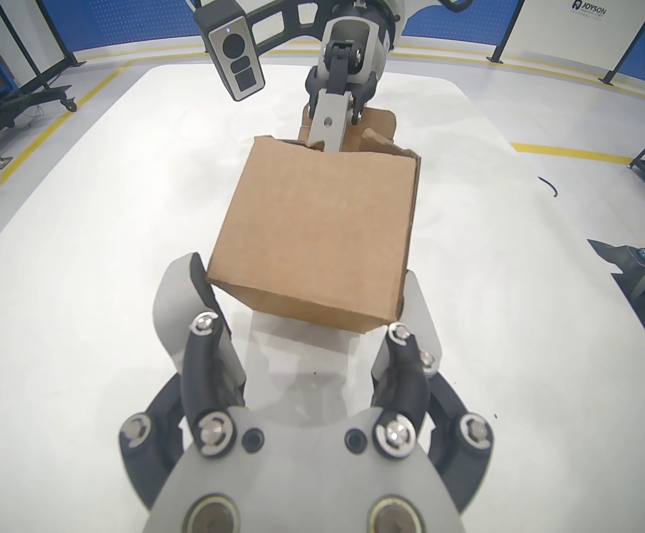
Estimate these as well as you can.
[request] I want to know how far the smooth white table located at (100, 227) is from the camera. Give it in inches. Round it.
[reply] 8 in
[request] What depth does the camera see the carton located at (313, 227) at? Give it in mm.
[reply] 106 mm
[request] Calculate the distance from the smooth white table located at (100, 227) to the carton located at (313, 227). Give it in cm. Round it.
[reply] 22 cm
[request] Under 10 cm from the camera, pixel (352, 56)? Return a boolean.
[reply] False
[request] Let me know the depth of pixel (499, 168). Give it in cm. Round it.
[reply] 29 cm
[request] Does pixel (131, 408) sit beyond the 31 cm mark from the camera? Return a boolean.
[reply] False
